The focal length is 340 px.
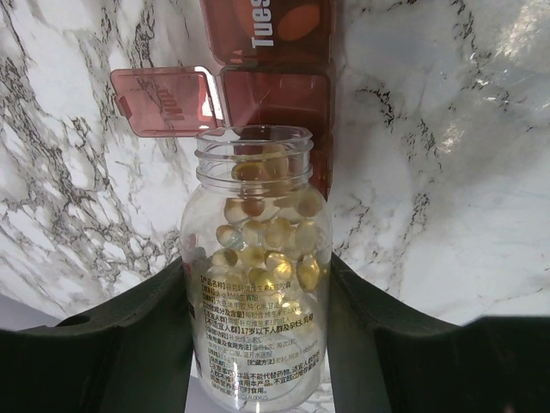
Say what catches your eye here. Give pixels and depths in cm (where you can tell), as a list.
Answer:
- clear uncapped bottle (255, 285)
- dark red-brown organiser strip (275, 95): 11.8 cm

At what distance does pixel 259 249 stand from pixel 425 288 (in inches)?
5.32

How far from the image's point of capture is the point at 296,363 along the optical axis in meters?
0.107

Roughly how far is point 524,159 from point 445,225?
4.4cm

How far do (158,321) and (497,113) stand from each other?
0.125 m

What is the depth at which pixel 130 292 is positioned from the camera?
3.68 inches

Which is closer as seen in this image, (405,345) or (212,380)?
(405,345)

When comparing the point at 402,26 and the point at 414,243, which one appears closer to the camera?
the point at 402,26

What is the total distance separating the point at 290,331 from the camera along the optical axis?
103 mm

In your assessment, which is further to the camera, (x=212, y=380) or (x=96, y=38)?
(x=96, y=38)

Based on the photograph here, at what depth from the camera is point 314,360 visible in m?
0.112

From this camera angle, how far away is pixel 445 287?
0.184 m

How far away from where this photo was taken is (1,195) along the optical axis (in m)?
0.284

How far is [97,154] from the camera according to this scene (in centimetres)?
20.1

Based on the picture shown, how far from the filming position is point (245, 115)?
125 mm

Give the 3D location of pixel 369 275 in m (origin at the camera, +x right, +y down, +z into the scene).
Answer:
(0.054, 0.039, 0.199)

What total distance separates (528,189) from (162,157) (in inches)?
6.73

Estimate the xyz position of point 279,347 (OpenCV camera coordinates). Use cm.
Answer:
(0.1, 4.2, 10.3)
